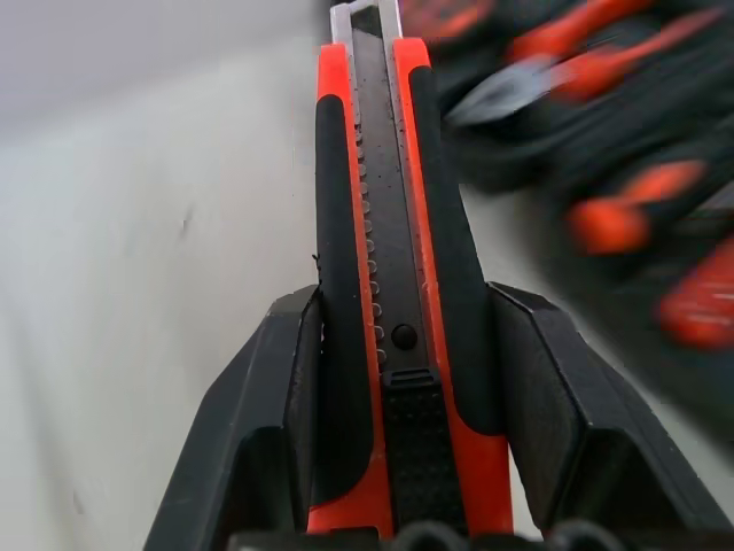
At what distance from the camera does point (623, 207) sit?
15.0 centimetres

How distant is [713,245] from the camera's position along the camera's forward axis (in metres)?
0.143

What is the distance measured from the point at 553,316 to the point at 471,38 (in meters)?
0.154

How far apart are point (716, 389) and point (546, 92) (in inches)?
4.50

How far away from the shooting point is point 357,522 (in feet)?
0.238

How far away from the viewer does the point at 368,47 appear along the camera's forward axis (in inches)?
4.66

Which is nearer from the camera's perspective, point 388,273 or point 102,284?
point 388,273

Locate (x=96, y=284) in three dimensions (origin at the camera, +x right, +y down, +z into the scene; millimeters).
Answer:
(-93, 2, 155)

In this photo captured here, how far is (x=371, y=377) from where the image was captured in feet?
0.266

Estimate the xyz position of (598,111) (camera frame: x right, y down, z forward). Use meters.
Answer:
(0.085, -0.061, 0.166)

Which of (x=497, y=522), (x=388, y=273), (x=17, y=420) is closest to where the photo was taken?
(x=497, y=522)

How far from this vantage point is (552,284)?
0.504 feet

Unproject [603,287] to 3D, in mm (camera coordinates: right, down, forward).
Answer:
(77, 3, 147)

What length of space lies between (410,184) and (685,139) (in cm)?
12.3

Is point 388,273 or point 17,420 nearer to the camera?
point 388,273

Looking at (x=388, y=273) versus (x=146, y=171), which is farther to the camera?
(x=146, y=171)

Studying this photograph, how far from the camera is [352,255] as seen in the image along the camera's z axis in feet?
0.300

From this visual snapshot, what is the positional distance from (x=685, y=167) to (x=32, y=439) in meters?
0.226

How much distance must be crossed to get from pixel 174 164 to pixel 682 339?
0.188 meters

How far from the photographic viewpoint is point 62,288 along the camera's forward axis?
0.504ft

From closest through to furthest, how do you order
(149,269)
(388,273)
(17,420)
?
(388,273) < (17,420) < (149,269)

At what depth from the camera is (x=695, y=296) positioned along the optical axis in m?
0.136
